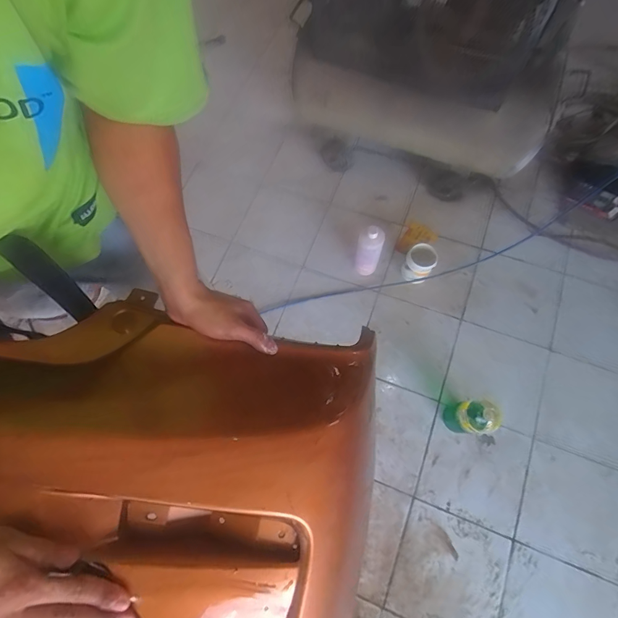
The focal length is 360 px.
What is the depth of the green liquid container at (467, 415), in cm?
103.3
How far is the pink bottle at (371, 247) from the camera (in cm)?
116.3
